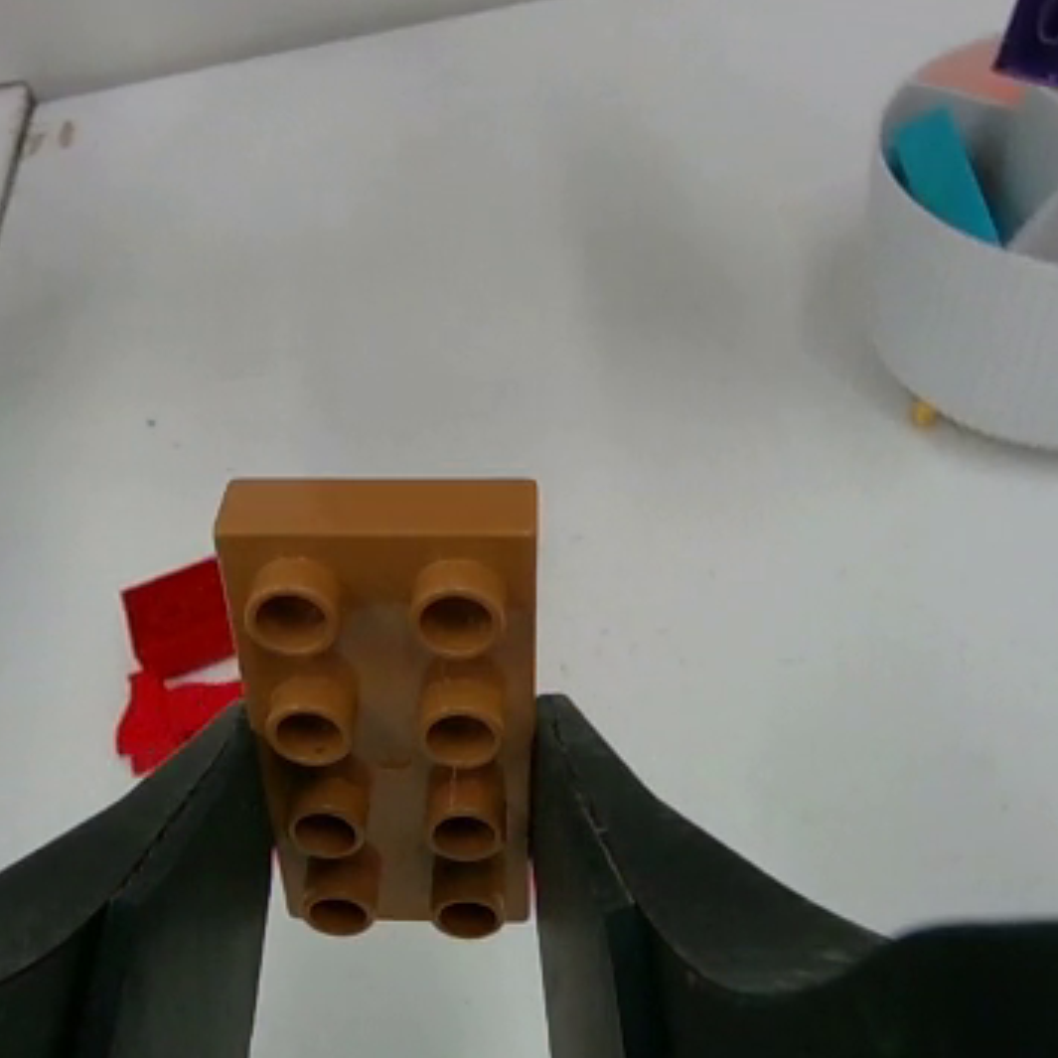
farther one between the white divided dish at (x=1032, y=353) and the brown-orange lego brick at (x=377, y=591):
the white divided dish
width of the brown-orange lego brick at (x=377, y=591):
0.031 m
